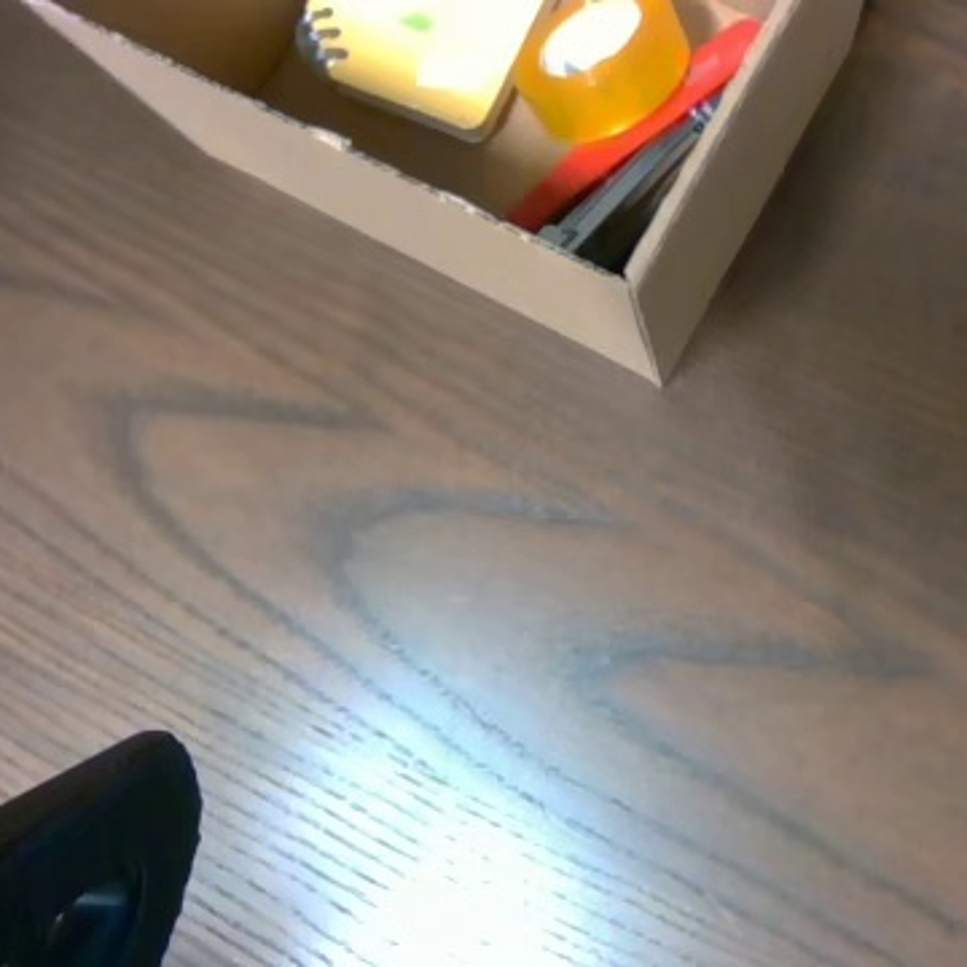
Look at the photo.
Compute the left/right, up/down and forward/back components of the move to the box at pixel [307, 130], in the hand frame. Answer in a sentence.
It needs 70 mm to the left, 61 mm up and 146 mm forward.
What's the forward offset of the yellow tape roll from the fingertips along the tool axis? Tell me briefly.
Around 217 mm forward.
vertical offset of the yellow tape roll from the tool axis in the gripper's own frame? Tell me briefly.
Around 75 mm up, I think.
